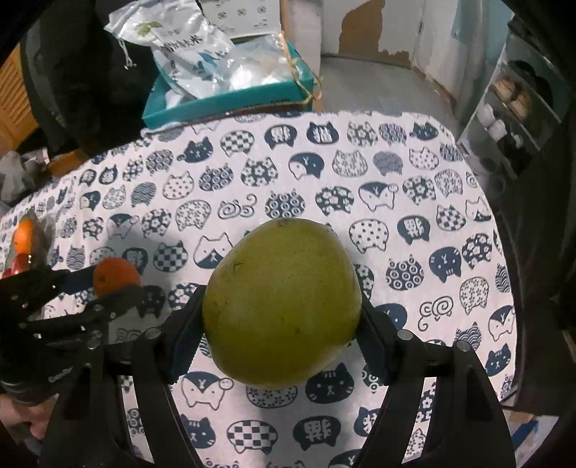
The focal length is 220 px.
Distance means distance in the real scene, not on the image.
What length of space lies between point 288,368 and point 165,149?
283mm

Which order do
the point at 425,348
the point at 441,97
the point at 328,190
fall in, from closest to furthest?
the point at 425,348 < the point at 328,190 < the point at 441,97

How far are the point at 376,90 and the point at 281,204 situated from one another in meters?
1.150

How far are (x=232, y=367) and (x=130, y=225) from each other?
224 mm

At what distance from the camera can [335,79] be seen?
0.989 metres

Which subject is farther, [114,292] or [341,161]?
[341,161]

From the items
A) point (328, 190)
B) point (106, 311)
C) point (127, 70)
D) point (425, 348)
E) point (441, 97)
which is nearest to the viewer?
point (425, 348)

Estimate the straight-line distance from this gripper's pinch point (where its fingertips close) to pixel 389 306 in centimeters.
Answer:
11.1

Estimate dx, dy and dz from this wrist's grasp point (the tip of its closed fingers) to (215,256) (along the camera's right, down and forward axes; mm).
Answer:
(-63, -13, 80)

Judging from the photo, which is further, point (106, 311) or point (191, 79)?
point (191, 79)

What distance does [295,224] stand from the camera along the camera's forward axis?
96 millimetres

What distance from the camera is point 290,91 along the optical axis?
1.174 ft

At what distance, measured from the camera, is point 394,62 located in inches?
42.13

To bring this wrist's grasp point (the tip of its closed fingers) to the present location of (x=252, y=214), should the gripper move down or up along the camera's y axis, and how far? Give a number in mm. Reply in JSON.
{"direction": "up", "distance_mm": 55}

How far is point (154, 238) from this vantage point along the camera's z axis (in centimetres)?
21.8

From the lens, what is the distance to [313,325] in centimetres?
7.6

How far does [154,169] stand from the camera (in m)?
0.246

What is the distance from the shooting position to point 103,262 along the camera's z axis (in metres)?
0.139

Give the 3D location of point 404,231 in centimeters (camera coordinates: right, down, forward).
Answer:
(12.8, -0.1, 20.1)

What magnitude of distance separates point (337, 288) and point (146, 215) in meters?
0.236

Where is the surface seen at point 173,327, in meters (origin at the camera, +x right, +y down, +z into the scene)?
(-0.043, 0.038, 0.077)

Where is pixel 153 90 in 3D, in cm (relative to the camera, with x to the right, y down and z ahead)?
(-28.7, -32.5, 37.1)

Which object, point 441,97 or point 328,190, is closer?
point 328,190

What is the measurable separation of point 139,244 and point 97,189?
136 millimetres

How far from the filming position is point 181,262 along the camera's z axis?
0.208 m

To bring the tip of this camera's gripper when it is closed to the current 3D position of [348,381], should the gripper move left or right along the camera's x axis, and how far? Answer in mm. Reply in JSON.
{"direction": "right", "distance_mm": 57}

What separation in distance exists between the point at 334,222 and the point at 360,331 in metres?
0.137
